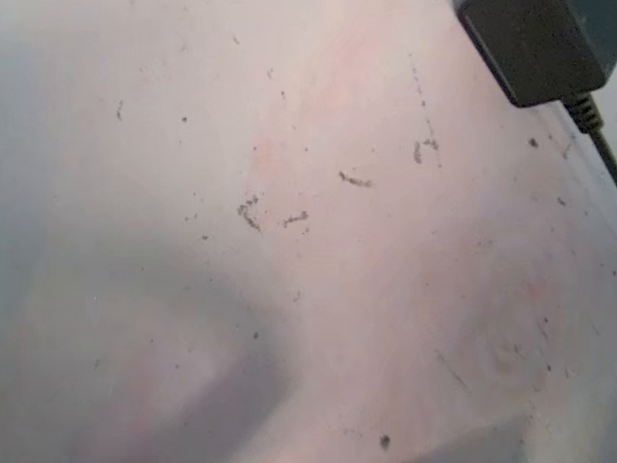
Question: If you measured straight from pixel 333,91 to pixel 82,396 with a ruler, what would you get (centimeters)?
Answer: 8.5 centimetres.

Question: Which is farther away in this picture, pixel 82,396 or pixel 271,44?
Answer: Pixel 271,44.

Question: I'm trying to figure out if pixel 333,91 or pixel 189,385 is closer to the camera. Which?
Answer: Pixel 189,385.

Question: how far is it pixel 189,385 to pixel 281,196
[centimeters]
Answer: 4.3 centimetres.

